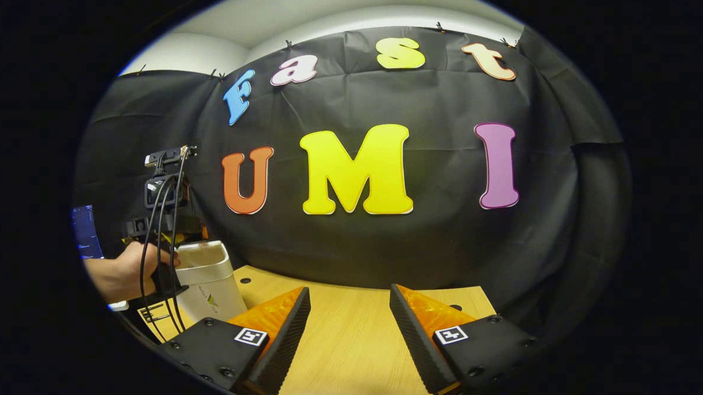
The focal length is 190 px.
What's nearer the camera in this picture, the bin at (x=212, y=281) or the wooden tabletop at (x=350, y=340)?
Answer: the bin
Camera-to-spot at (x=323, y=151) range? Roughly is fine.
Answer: roughly 0.63m
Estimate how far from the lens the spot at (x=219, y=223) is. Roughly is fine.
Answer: roughly 0.80m
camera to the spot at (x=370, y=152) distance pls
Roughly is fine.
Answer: roughly 0.58m
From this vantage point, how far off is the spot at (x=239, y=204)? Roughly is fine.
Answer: roughly 0.74m
